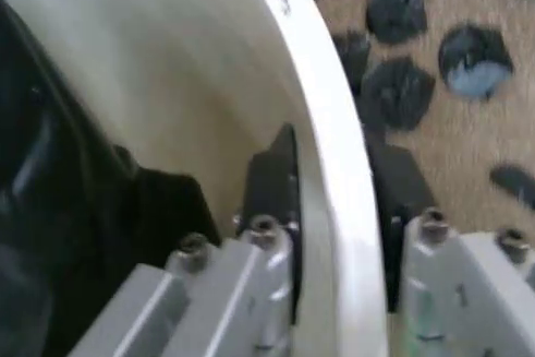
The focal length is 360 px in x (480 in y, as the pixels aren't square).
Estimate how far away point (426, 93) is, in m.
0.37
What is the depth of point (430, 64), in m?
0.38
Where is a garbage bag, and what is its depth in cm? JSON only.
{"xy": [394, 14], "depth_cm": 39.5}
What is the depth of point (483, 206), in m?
0.33
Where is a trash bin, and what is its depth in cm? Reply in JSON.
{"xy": [174, 18], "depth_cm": 17.3}
